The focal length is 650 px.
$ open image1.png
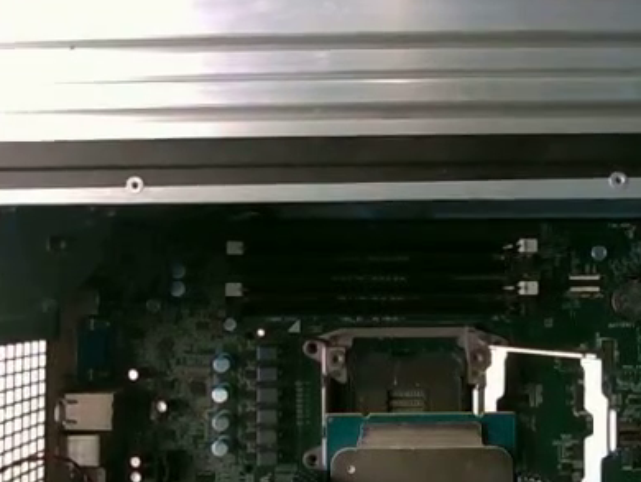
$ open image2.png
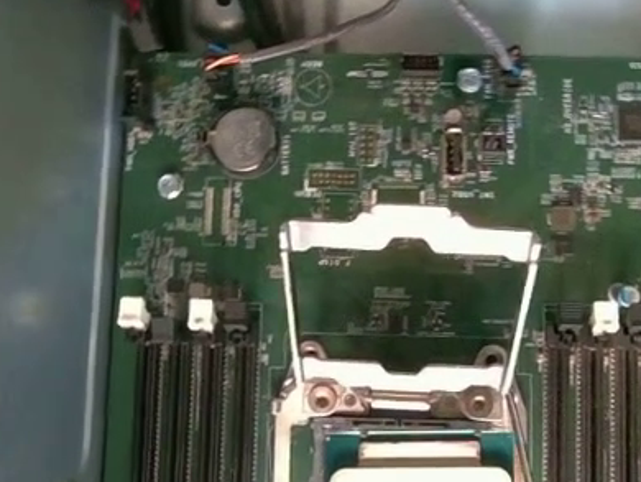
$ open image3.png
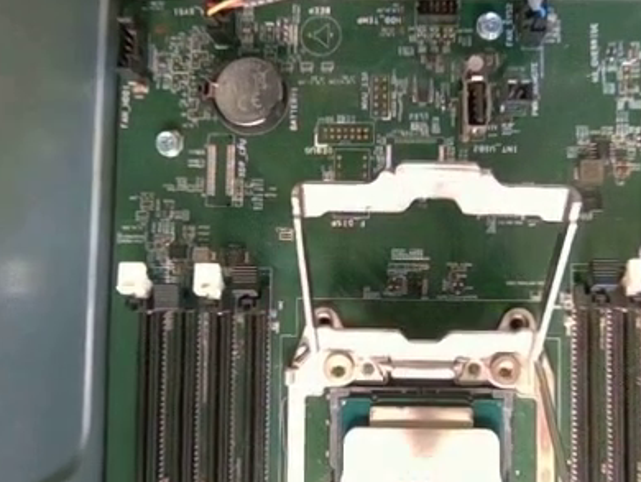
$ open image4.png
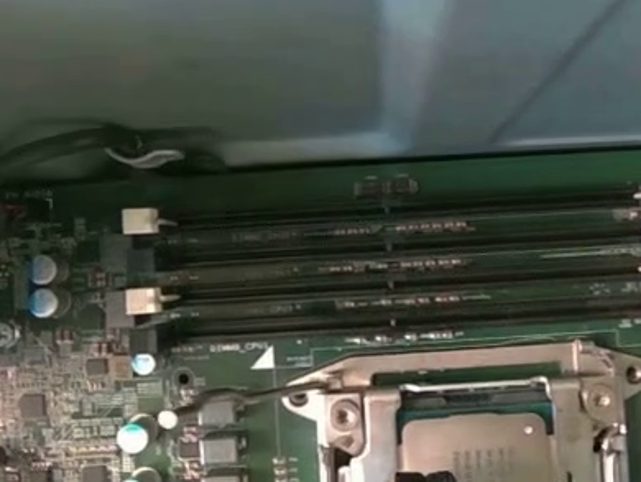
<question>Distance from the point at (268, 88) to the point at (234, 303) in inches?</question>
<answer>3.0 inches.</answer>
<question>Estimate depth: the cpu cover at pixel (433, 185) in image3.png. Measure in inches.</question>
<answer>5.2 inches.</answer>
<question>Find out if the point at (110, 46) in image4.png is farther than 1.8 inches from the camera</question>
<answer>Yep.</answer>
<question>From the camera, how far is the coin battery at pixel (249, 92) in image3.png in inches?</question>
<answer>7.5 inches.</answer>
